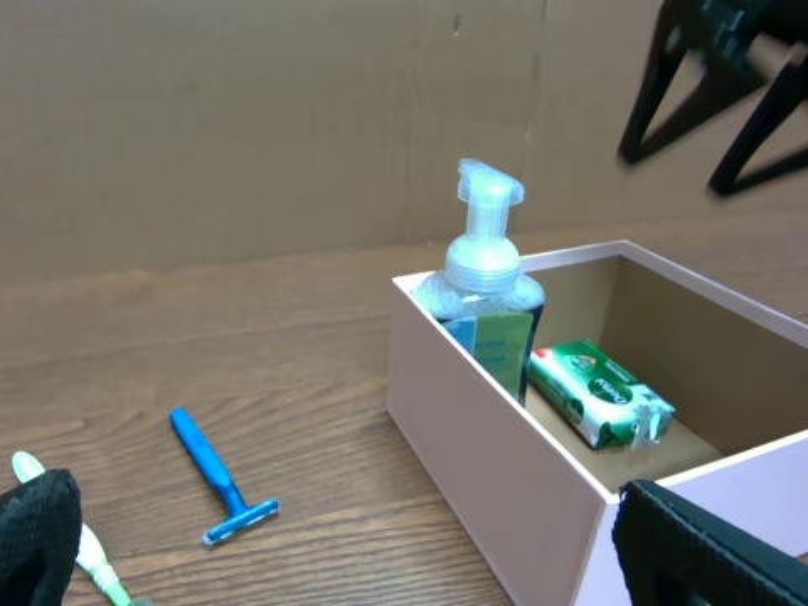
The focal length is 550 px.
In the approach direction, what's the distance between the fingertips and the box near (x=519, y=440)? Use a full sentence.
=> The approach depth from the fingertips to the box near (x=519, y=440) is about 10.9 centimeters.
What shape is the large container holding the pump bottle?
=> It is a rectangular box.
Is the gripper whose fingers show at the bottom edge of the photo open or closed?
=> The gripper is open.
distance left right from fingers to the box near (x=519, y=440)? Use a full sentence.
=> The lateral shift required before the jaws line up with the box near (x=519, y=440) is 7.0 centimeters to the right.
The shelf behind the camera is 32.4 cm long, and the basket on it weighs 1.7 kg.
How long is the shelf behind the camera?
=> 32.4 cm
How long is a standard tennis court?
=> A standard tennis court is about 23.77 metres long.
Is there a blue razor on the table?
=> Yes, there is.
